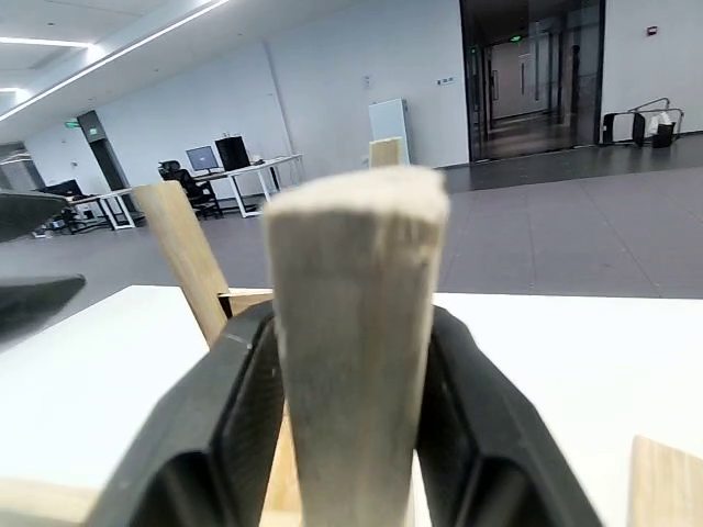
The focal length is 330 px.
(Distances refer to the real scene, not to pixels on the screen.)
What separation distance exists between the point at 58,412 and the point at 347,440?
0.507 metres

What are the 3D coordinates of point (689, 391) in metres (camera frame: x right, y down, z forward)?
(0.274, 0.088, 0.265)

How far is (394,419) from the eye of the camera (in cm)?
6.6

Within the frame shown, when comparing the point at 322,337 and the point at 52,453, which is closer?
the point at 322,337

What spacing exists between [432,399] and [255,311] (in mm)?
44

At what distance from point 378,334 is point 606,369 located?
1.121ft

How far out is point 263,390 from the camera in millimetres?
69

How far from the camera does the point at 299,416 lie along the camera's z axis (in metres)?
0.068

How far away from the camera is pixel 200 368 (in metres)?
0.064

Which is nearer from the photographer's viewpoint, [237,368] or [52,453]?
[237,368]

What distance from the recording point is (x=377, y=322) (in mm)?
58

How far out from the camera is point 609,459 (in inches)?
9.08

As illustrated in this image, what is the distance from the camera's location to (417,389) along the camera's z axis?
6.4 centimetres

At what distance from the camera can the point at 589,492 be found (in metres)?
0.214

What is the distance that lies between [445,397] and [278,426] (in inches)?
1.63

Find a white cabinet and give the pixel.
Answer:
[386, 127]

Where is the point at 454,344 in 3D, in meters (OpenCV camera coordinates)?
(0.021, 0.013, 0.068)

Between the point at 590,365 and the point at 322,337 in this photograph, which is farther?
the point at 590,365
